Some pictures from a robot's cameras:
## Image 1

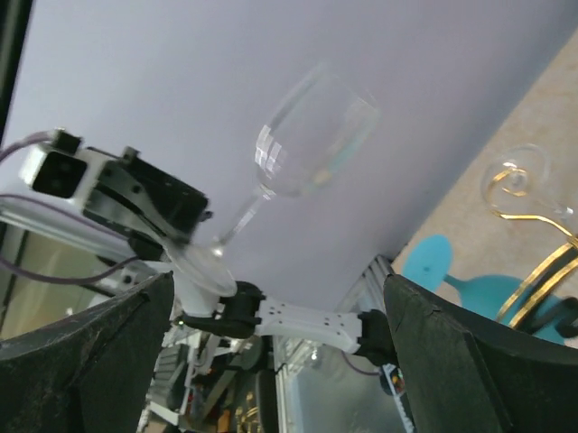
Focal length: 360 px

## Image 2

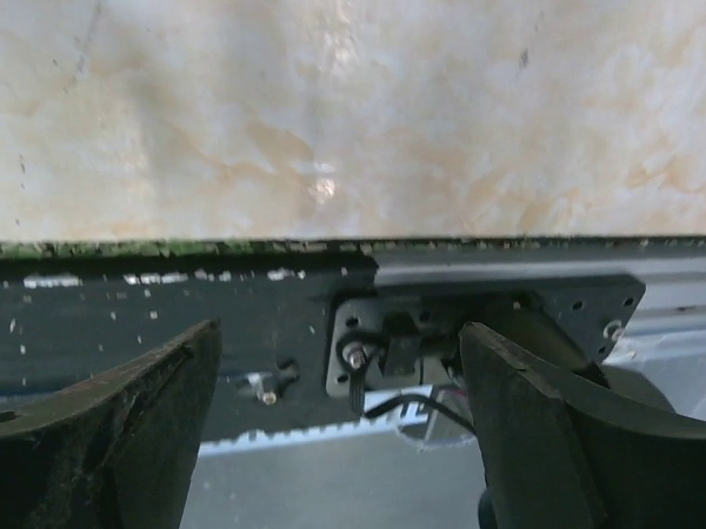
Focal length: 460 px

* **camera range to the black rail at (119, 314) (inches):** 8.1
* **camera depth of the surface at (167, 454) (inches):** 4.1
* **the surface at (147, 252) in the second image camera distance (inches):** 7.8
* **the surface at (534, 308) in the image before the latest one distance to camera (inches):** 10.7
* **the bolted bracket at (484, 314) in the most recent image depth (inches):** 9.7
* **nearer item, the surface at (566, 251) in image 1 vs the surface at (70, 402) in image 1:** surface at (70, 402) in image 1
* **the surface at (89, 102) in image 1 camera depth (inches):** 29.0
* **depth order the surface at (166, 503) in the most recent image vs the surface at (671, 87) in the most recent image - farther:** surface at (671, 87) in the most recent image
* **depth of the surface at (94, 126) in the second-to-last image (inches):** 30.0
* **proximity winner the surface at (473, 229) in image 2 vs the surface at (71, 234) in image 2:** surface at (71, 234) in image 2
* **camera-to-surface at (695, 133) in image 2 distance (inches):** 9.3
